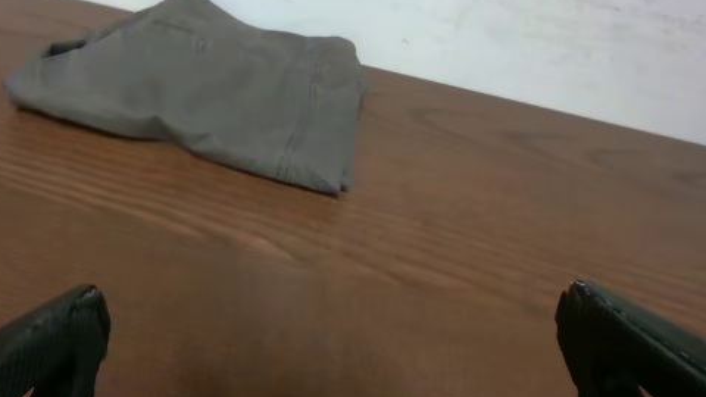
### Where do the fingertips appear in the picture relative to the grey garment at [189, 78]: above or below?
below

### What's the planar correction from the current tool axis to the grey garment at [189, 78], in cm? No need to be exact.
left 12 and down 6

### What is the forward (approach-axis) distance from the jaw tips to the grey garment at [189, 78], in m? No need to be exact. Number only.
0.32

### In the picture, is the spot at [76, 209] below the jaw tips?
no

